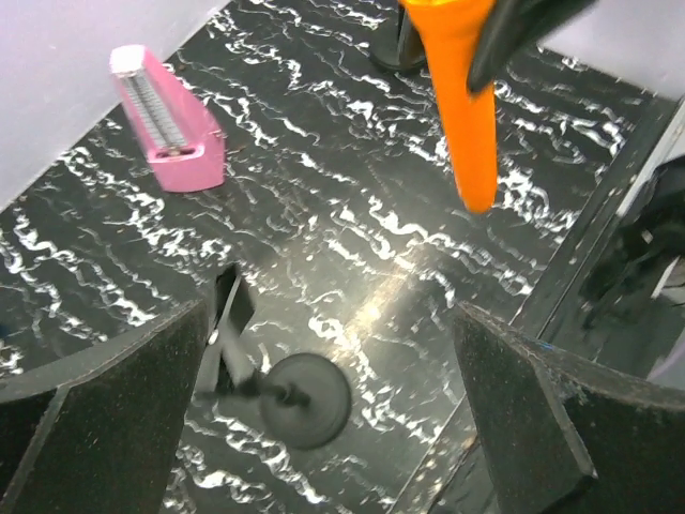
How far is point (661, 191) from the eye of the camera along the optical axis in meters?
0.425

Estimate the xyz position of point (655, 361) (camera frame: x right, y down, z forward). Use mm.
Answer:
(372, 117, 480)

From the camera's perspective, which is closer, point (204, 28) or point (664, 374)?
point (664, 374)

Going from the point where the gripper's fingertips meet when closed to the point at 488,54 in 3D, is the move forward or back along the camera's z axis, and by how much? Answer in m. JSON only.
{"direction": "forward", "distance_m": 0.049}

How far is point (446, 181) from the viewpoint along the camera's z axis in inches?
23.26

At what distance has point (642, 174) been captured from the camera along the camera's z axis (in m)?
0.574

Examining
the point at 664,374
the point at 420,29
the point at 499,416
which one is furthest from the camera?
the point at 664,374

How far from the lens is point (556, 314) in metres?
0.515

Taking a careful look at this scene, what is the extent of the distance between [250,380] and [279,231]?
1.271ft

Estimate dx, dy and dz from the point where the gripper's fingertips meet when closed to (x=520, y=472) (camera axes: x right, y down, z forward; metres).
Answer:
(0.045, 0.032, -0.052)

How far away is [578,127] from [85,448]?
0.699 meters

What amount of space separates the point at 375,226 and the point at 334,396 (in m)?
0.229

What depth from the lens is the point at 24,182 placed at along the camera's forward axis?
653mm

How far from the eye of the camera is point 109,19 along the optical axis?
62.8 cm

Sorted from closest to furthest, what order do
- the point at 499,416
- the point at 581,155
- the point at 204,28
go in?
the point at 499,416 → the point at 581,155 → the point at 204,28

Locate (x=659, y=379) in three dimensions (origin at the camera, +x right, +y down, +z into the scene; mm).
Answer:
(372, 136, 473)

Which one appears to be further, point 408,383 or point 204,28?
point 204,28

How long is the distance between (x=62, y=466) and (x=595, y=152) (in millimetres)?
688

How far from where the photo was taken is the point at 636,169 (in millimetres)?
577

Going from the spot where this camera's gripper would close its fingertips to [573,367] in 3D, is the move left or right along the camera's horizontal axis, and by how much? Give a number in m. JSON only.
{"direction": "right", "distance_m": 0.052}

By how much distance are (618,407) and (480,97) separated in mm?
213

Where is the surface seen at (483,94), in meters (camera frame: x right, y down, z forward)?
(0.085, -0.095, 0.239)

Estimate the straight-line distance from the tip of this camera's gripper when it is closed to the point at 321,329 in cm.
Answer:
38.8

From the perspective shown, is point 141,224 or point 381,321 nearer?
point 381,321

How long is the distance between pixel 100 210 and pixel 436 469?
0.583m

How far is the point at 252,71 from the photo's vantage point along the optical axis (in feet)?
2.302

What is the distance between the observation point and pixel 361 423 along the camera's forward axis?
48.6 centimetres
